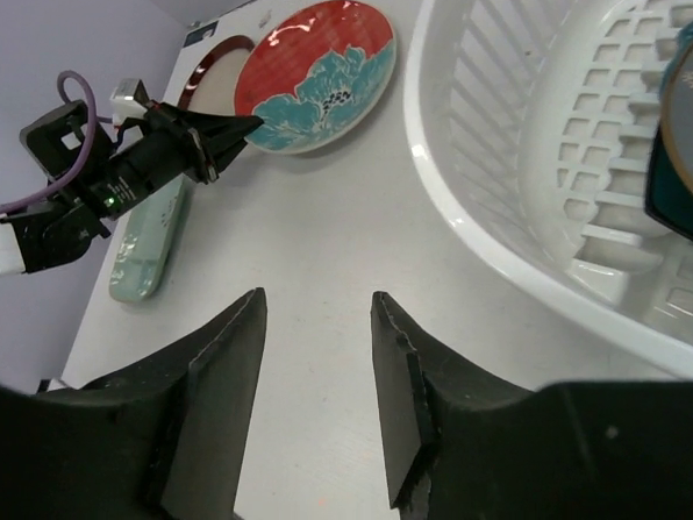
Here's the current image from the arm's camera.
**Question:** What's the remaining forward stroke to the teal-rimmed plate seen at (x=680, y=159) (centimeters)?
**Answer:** 8.8cm

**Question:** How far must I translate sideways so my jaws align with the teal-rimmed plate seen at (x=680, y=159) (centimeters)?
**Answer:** 16.9cm to the right

